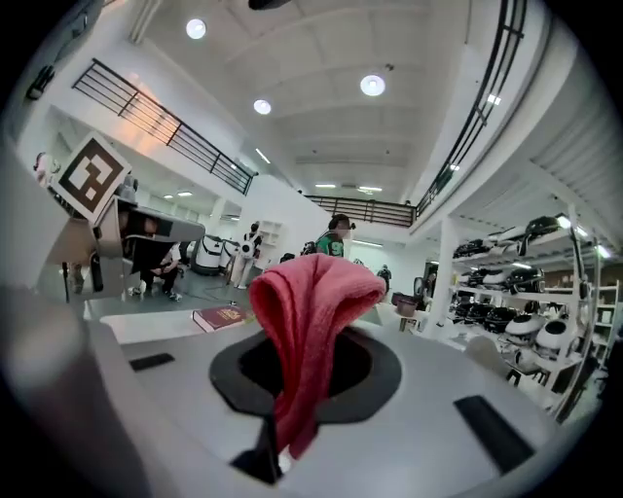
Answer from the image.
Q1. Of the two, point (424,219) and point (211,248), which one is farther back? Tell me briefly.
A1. Looks like point (211,248).

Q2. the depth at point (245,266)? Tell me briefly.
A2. Roughly 12.4 ft from the viewpoint.

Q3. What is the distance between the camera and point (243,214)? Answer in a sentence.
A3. It's roughly 15.9 ft from the lens.

